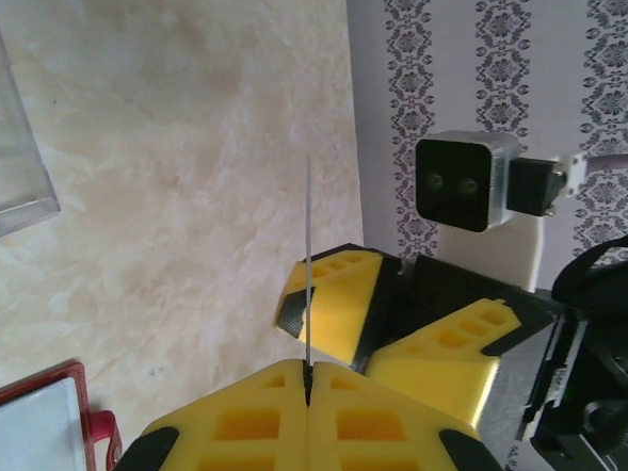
[INFO] viewer distance to the surface at <453, 37>: 61.5 cm
[INFO] the surface at <247, 373> depth (from camera): 44.4 cm
[INFO] the surface at <304, 439> → the surface at <482, 276> length: 14.9 cm
[INFO] less depth (the surface at <430, 205> vs the surface at <389, 179>): the surface at <430, 205>
[INFO] depth to the surface at <482, 276>: 19.0 cm
